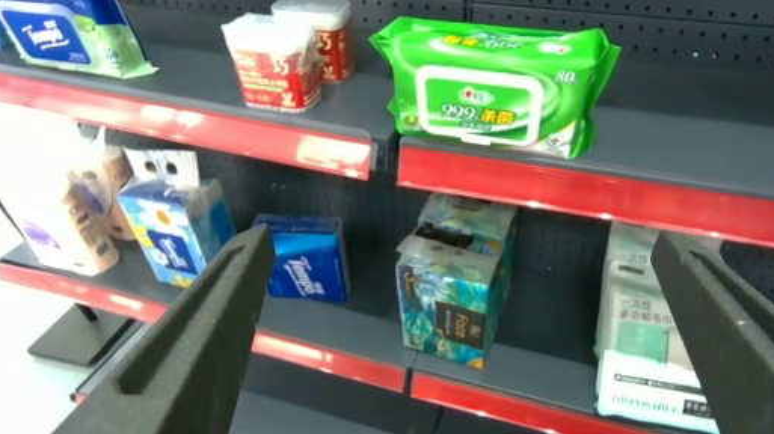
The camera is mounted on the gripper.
For a 70 millimetres opening, is the green wet-wipe pack at pixel (498, 86) narrow enough? (Y/N)
Answer: N.
